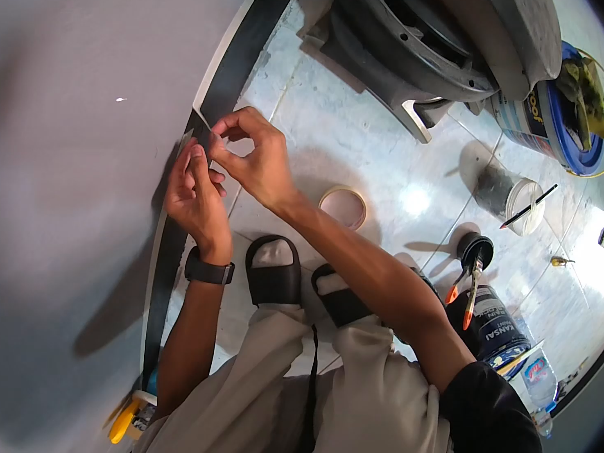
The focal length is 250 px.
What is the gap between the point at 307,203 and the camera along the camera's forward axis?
0.318m

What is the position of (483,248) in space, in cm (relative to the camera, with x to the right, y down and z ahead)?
(36.1, 4.3, 40.4)

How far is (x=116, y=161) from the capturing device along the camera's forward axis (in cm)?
18.6

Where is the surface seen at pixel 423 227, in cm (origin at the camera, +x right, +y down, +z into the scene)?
(23.1, 0.2, 44.4)

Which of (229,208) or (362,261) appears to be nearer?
(362,261)

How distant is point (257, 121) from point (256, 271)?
297mm

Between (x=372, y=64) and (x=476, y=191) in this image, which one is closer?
(x=372, y=64)

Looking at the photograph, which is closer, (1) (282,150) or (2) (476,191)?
(1) (282,150)

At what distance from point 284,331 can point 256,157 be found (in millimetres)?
262

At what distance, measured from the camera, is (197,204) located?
0.276m

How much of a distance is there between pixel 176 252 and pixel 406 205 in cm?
47.2

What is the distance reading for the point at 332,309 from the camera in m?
0.491

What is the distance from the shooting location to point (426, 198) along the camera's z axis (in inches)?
16.70

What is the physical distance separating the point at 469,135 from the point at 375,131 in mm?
189

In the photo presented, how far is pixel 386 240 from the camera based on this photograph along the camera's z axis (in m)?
0.461

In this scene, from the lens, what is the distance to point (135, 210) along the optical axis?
256 millimetres

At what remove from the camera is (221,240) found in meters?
0.296

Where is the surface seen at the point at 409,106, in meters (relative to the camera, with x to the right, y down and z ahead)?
(0.154, -0.164, 0.302)

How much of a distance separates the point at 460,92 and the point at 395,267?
235 mm

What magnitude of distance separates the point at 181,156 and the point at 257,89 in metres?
0.189

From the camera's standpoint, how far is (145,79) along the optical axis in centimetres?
16.3
